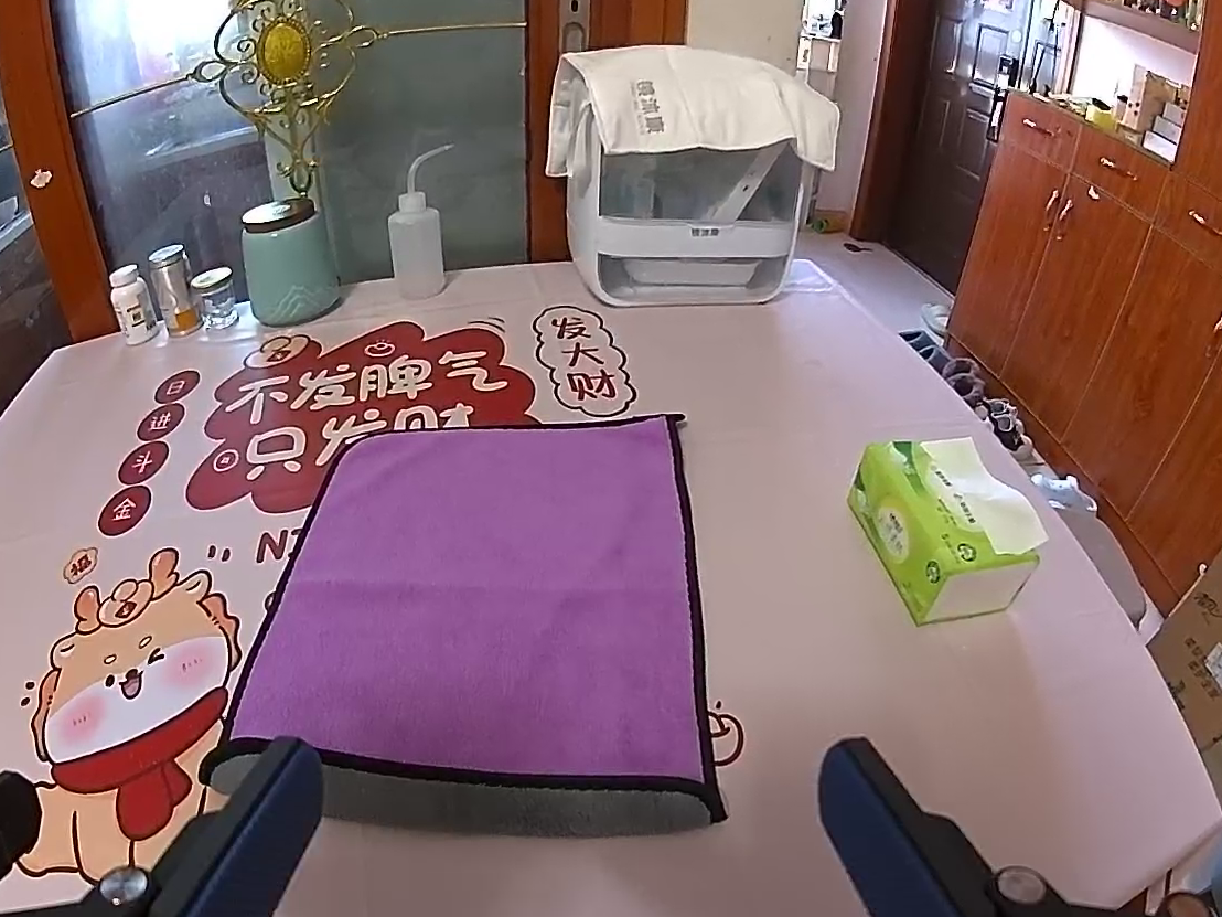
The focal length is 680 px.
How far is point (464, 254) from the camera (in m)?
0.859
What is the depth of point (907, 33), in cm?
213.6
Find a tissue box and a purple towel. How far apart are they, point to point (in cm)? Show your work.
Tissue box: pixel (956, 535), depth ≈ 41.0 cm
Purple towel: pixel (485, 610), depth ≈ 44.5 cm
Gap across the image ≈ 32.6 cm
Depth gap = 44.5 - 41.0 = 3.5 cm
Straight-line distance = sqrt(gap across the image^2 + depth gap^2) = sqrt(32.6^2 + 3.5^2) = 32.8 cm
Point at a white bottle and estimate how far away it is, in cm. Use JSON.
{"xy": [129, 291], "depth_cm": 68.3}
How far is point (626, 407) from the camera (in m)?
0.611
